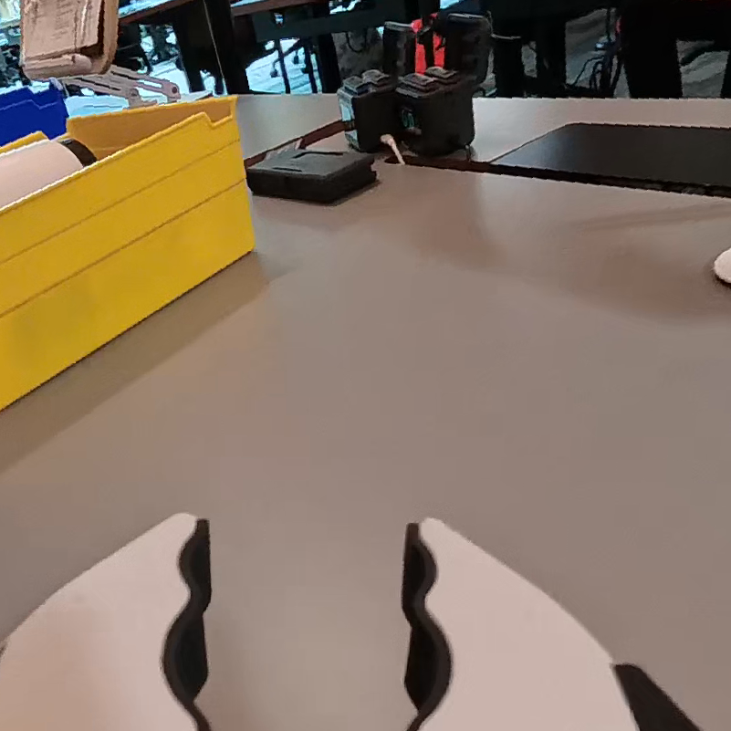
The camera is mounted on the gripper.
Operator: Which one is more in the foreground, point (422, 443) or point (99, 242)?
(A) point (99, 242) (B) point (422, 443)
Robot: (B)
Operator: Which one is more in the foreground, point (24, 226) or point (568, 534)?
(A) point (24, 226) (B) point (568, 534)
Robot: (B)
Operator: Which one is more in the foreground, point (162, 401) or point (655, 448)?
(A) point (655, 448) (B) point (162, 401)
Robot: (A)
